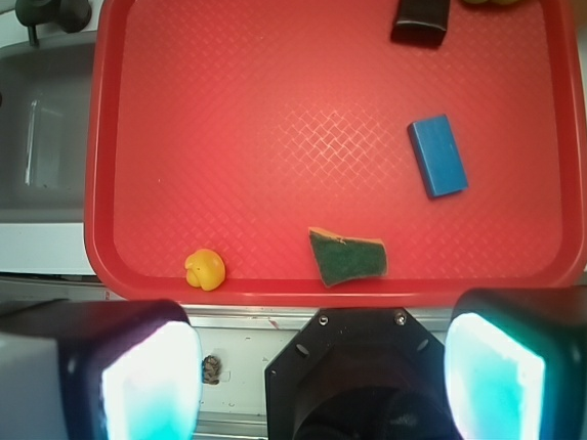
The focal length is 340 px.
- the yellow duck at x=205, y=269 width estimate: 3.1 centimetres.
- distance camera to the black block at x=421, y=12: 27.6 centimetres.
- gripper opening for the blue block at x=438, y=156: 3.3 centimetres.
